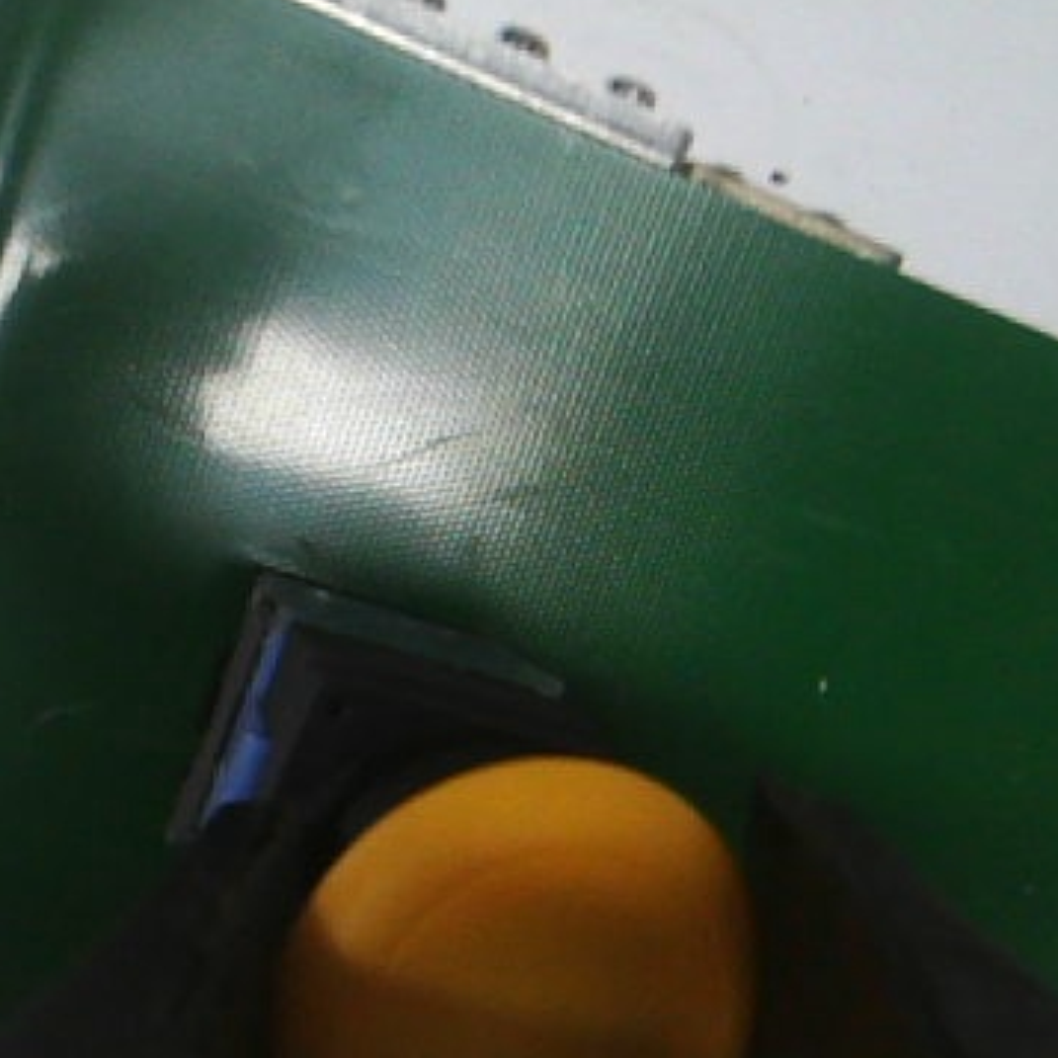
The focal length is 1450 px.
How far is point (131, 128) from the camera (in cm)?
16.0
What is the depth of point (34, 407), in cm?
16.2
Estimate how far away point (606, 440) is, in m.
0.179
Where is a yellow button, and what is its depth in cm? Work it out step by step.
Location: (514, 997)
Endpoints: (277, 1006), (751, 1006)
Size in the image = 751 - 277 = 474 px
True size ≈ 3.7 cm
Distance = focal length · true size / size in the image = 1450 · 3.7 / 474 = 11.3 cm
